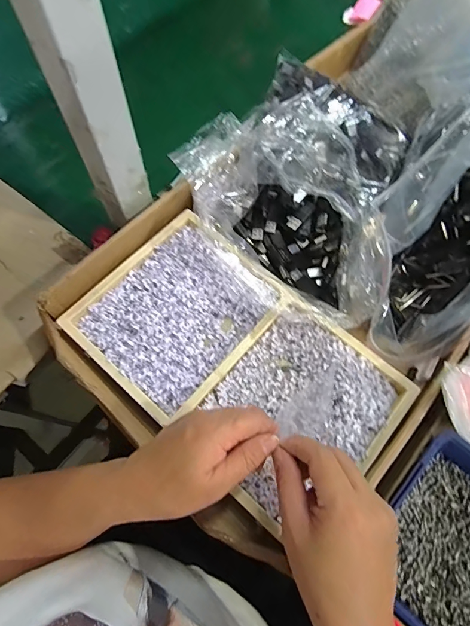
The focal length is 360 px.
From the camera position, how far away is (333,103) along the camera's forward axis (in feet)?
1.46

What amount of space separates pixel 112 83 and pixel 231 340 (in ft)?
0.83

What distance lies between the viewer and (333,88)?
0.45 meters

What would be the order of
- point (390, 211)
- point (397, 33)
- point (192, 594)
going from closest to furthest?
point (192, 594) → point (390, 211) → point (397, 33)

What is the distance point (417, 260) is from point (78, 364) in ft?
1.27

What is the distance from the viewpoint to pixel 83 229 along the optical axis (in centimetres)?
49.7

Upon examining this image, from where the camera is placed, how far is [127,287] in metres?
0.40

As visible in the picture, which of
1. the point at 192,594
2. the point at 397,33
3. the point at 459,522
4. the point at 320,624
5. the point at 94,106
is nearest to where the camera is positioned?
the point at 320,624

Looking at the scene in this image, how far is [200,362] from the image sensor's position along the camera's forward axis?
38.0cm

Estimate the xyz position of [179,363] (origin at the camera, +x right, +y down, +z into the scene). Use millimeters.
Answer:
(-58, 52, 376)

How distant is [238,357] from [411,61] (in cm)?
42.4

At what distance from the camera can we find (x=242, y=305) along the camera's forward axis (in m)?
0.40

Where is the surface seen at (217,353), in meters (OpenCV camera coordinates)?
(-0.018, 0.043, 0.387)

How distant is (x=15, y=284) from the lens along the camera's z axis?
43.2cm

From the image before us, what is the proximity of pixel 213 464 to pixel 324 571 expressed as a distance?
0.09 metres

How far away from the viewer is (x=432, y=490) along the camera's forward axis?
12.54 inches

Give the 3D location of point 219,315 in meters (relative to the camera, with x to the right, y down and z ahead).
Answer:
(-0.017, 0.003, 0.401)

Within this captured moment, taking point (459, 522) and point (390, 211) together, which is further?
point (390, 211)

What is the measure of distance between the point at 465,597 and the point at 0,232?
0.59m

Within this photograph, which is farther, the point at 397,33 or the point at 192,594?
the point at 397,33

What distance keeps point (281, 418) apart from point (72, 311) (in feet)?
0.80

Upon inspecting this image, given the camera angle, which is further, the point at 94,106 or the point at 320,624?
the point at 94,106

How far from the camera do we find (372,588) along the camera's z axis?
0.697 ft
